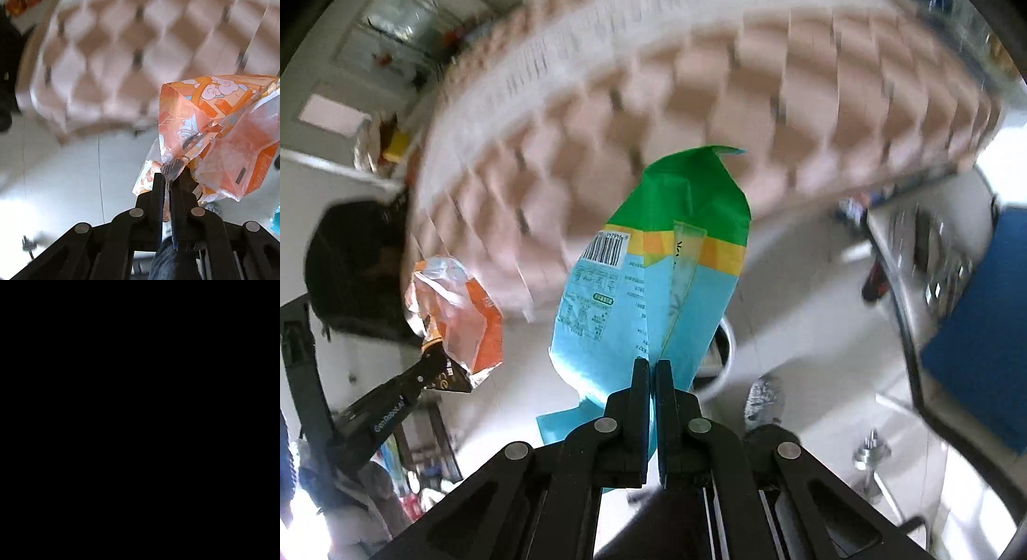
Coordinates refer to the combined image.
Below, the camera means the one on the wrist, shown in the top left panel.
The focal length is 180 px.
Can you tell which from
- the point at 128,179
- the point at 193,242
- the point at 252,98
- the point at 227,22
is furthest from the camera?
the point at 128,179

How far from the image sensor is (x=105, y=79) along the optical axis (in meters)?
0.222

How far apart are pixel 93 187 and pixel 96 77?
83.5 centimetres

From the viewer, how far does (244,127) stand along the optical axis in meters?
0.104

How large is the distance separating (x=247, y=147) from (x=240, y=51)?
0.532 feet

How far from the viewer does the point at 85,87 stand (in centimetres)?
23.6

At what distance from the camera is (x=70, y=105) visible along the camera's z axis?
0.268 m

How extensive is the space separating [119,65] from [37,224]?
49.22 inches

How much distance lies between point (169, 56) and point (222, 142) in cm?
14.5

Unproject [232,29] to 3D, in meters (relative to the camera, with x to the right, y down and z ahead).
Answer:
(0.132, -0.165, 0.197)

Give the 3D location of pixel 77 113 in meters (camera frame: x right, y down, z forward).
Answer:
(-0.110, -0.044, 0.293)

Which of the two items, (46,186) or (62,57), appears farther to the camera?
(46,186)

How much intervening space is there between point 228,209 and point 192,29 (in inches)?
36.25

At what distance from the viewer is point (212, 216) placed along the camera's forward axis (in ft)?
0.230

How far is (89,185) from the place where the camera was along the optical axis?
957 millimetres

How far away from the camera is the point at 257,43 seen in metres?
0.188

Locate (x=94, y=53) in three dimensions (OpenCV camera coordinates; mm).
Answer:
(-67, -119, 222)

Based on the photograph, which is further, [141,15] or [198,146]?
[141,15]

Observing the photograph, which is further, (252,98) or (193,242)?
(252,98)

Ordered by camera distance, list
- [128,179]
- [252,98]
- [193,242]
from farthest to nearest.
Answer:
1. [128,179]
2. [252,98]
3. [193,242]

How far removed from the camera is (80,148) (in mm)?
998

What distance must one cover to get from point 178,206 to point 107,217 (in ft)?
3.119

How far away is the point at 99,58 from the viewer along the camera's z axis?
8.63 inches
